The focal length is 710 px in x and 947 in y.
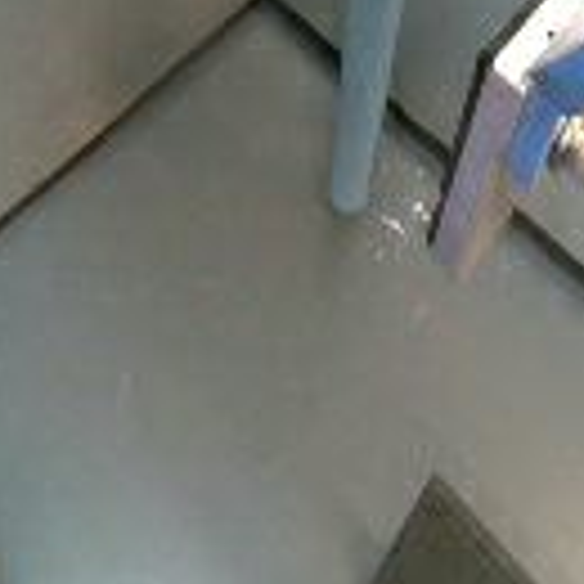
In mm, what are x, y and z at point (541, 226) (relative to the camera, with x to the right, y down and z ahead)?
(116, -23, 336)

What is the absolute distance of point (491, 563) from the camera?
0.251 meters

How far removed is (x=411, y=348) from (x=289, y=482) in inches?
2.84

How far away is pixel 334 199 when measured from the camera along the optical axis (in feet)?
1.134

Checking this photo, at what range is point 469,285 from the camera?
0.335 m

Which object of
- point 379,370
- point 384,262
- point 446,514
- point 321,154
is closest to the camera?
point 446,514

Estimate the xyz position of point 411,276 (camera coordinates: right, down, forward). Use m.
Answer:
(0.055, -0.006, 0.336)

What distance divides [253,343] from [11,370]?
0.107 meters

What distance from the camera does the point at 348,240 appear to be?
0.342 metres

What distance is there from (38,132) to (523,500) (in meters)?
0.251

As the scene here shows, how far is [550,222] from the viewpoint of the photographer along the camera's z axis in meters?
0.334

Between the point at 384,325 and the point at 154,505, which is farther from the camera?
the point at 384,325

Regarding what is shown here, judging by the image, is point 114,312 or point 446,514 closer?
point 446,514

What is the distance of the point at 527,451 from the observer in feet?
1.001

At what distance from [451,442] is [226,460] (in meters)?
0.094

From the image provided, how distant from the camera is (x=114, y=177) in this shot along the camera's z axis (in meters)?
0.350

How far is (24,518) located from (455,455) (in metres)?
0.177

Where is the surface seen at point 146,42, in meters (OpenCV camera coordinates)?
(-0.077, -0.099, 0.360)

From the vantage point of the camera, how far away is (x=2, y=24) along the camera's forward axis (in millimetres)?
318

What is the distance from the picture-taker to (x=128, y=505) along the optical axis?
0.286 m

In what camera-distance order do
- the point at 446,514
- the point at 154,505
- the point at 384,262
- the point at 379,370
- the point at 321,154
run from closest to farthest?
the point at 446,514
the point at 154,505
the point at 379,370
the point at 384,262
the point at 321,154

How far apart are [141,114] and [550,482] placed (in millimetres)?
235

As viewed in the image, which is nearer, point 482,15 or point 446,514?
point 446,514
